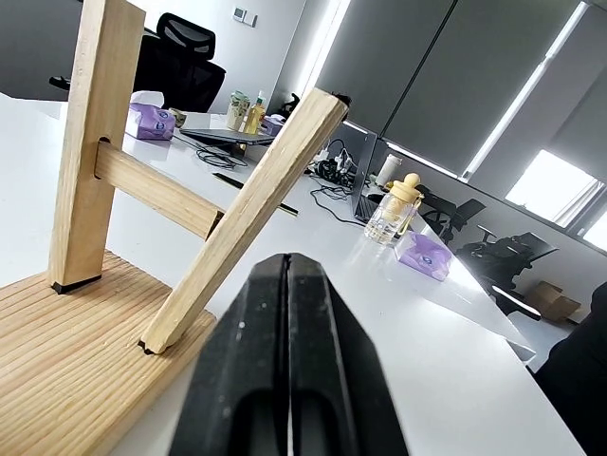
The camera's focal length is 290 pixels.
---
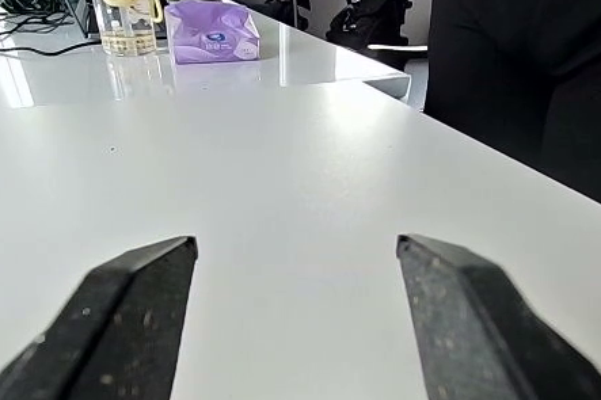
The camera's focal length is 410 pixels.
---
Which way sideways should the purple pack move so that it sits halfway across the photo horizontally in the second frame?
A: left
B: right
B
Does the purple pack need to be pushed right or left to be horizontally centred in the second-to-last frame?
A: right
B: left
B
